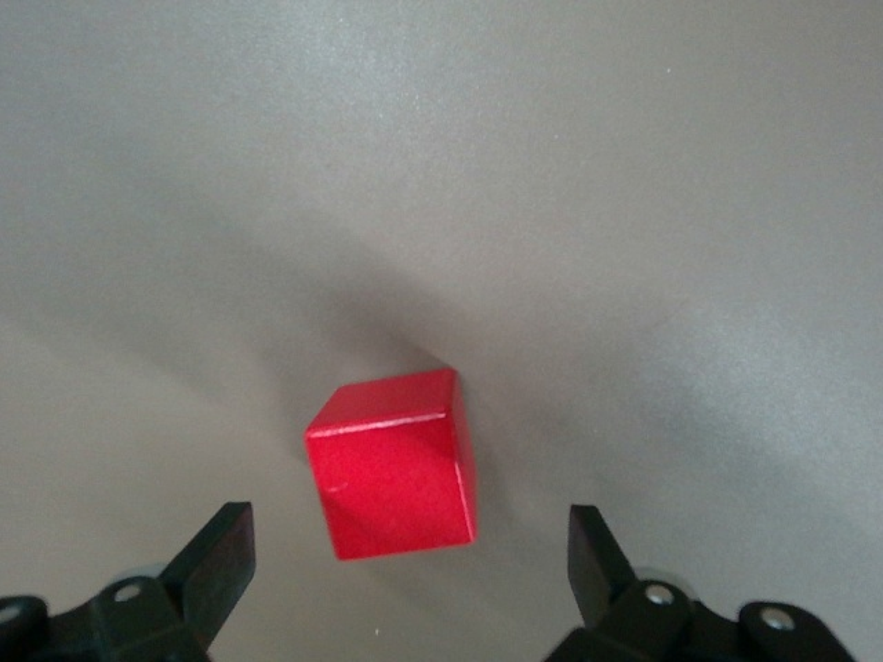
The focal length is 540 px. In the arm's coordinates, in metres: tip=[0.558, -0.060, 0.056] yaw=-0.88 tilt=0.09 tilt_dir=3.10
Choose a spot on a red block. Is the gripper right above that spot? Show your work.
Red block: at (395, 466)
Spot straight below the gripper: (416, 522)
Offset right in the picture ≈ -0.006 m
Offset up in the picture ≈ 0.019 m
Picture right, in the arm's axes = (cos(yaw), sin(yaw)) = (cos(-0.88), sin(-0.88)) = (0.637, -0.771)
Picture up, in the arm's axes = (-sin(yaw), cos(yaw)) = (0.771, 0.637)
Move = offset right × picture right + offset up × picture up = -0.006 × (0.637, -0.771) + 0.019 × (0.771, 0.637) = (0.011, 0.017) m
Goal = tip + move = (0.558, -0.060) + (0.011, 0.017) = (0.569, -0.043) m
Distance to move = √(0.011² + 0.017²) = 0.02025 m
Lined up (within 0.02 m)? 0.02025 ≥ 0.02, so no
